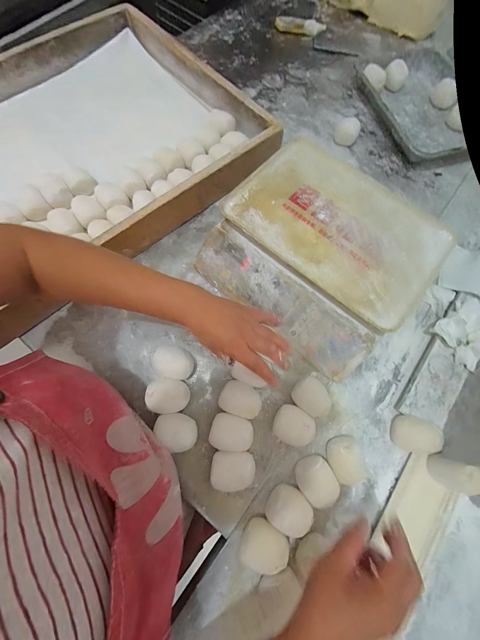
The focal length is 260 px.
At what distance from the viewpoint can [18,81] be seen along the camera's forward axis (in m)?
0.593

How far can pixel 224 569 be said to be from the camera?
354mm

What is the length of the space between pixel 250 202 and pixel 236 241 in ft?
0.227

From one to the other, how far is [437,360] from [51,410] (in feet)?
1.839

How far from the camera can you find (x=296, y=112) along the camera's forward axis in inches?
25.00

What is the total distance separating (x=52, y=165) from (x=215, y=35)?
59.6 centimetres

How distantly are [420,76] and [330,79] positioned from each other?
245mm

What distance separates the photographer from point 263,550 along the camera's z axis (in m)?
0.334

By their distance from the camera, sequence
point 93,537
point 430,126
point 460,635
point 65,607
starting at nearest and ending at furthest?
point 65,607 < point 93,537 < point 460,635 < point 430,126

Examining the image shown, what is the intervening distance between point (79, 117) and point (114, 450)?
74.5cm

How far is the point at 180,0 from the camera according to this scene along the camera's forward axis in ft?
4.237

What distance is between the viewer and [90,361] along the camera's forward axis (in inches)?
17.05

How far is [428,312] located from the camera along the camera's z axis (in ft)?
1.610

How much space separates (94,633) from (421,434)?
0.437m

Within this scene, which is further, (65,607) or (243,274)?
(243,274)

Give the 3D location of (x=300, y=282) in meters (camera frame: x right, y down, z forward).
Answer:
(0.098, -0.061, 0.412)

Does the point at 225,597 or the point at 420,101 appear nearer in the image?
the point at 225,597

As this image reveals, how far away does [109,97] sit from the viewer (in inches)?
24.47

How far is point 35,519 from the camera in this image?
0.190 metres

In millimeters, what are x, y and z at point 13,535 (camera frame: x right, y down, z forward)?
(-156, 147, 175)

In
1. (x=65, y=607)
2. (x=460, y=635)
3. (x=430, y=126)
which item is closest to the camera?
(x=65, y=607)

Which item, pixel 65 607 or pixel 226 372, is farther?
pixel 226 372

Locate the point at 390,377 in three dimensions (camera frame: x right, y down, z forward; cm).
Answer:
(26.4, 10.1, 44.7)
